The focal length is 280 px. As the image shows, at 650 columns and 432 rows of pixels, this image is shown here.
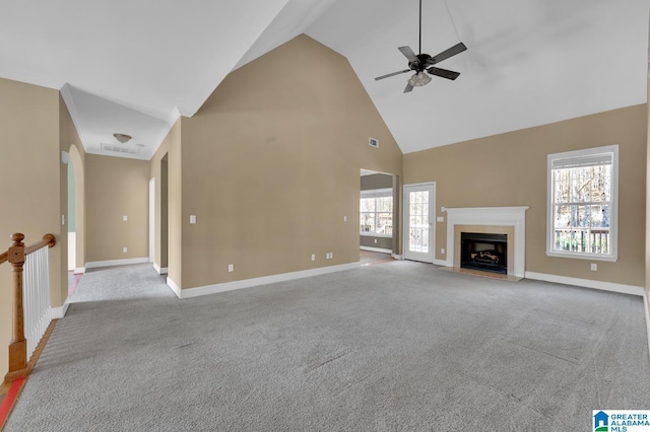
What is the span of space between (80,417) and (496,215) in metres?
6.68

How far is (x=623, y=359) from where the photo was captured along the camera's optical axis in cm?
242

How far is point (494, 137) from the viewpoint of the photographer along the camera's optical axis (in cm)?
598

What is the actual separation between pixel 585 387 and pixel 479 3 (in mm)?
4833

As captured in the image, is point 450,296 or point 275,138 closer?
point 450,296

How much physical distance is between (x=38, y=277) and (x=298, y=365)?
2.73 m

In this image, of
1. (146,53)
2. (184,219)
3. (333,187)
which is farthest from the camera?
(333,187)

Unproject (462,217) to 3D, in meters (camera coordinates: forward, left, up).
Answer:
(6.46, -3.14, -0.03)

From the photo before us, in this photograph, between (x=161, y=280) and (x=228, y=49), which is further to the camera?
(x=161, y=280)

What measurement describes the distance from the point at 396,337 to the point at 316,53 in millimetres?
5400

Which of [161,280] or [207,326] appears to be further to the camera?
[161,280]

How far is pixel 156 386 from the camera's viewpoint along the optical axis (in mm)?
2020

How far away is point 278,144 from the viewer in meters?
5.12

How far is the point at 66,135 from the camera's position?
3.68m

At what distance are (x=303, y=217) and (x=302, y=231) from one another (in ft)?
0.90

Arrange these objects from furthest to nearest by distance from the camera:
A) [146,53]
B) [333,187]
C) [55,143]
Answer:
[333,187], [55,143], [146,53]

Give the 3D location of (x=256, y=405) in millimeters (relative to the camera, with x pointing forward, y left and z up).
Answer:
(1835, 444, -1227)

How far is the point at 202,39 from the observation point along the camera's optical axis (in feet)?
8.42

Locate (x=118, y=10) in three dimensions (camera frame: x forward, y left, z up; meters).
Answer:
(2.19, 1.60, 1.59)

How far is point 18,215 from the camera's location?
3.08 m

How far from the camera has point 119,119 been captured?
4348 mm

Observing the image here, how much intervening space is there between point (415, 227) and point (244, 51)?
237 inches

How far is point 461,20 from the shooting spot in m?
4.47
